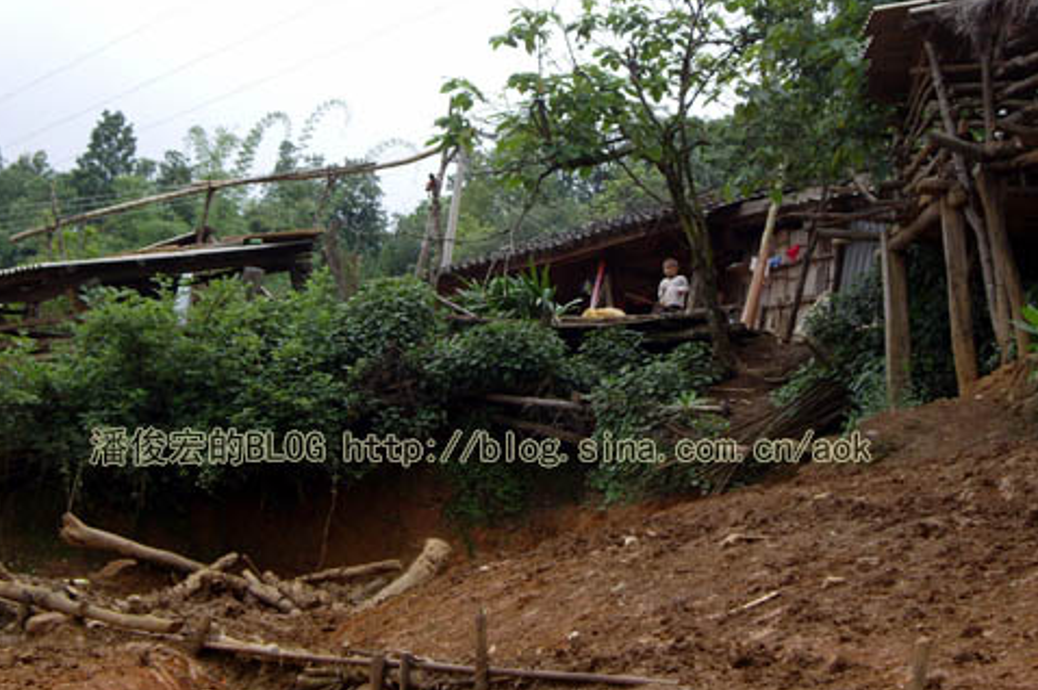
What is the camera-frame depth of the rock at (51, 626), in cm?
761.7
